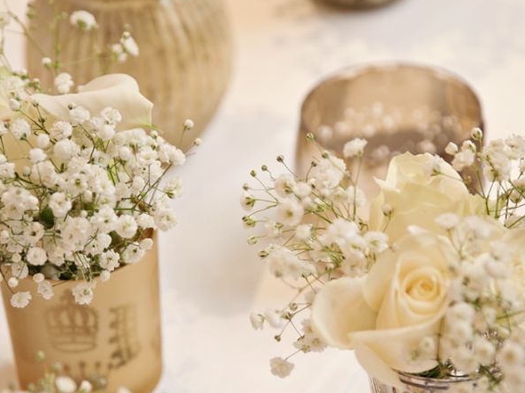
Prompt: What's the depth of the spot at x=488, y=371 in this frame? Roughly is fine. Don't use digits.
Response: Sixty-seven centimetres.

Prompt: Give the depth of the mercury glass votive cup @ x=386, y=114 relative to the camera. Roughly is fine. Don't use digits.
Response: Ninety-five centimetres.

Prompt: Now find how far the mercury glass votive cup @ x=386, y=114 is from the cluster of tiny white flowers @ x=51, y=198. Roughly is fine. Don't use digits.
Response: Thirty centimetres.

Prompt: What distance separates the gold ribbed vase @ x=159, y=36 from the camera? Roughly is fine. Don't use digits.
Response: Eighty-eight centimetres.

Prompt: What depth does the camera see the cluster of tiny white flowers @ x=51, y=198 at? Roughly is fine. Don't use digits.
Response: Seventy centimetres.

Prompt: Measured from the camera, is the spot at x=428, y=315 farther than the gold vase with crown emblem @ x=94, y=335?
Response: Nope.

